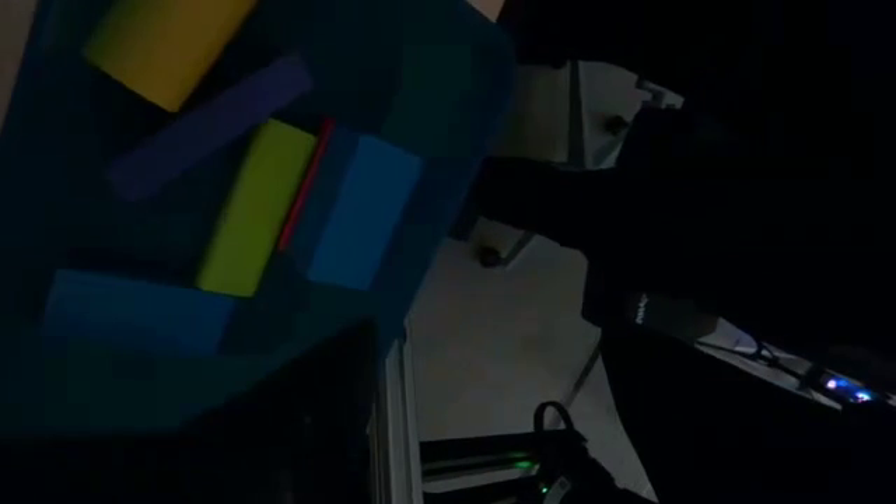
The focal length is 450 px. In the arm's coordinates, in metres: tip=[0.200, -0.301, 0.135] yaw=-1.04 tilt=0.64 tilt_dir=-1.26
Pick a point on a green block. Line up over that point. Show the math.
Green block: at (282, 149)
Going straight down, the gripper lands at: (347, 222)
Error right in the picture ≈ -0.012 m
Error up in the picture ≈ 0.025 m
Picture right, in the arm's axes = (cos(yaw), sin(yaw)) = (cos(-1.04), sin(-1.04)) = (0.506, -0.862)
Picture up, in the arm's axes = (-sin(yaw), cos(yaw)) = (0.862, 0.506)
Move = error right * picture right + error up * picture up = -0.012 * (0.506, -0.862) + 0.025 * (0.862, 0.506) = (0.015, 0.023) m
Target = tip + move = (0.200, -0.301) + (0.015, 0.023) = (0.215, -0.278) m
Length of the move = sqrt(0.015^2 + 0.023^2) = 0.027 m
Already lined up (within 0.02 m)? 0.027 >= 0.02, so no
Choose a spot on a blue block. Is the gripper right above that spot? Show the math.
Blue block: at (129, 314)
Going straight down, the gripper lands at: (347, 222)
Error right in the picture ≈ -0.077 m
Error up in the picture ≈ -0.028 m
Picture right, in the arm's axes = (cos(yaw), sin(yaw)) = (cos(-1.04), sin(-1.04)) = (0.506, -0.862)
Picture up, in the arm's axes = (-sin(yaw), cos(yaw)) = (0.862, 0.506)
Move = error right * picture right + error up * picture up = -0.077 * (0.506, -0.862) + (-0.028) * (0.862, 0.506) = (-0.063, 0.052) m
Target = tip + move = (0.200, -0.301) + (-0.063, 0.052) = (0.137, -0.249) m
Length of the move = sqrt((-0.063)^2 + 0.052^2) = 0.082 m
Lined up (within 0.02 m)? 0.082 >= 0.02, so no
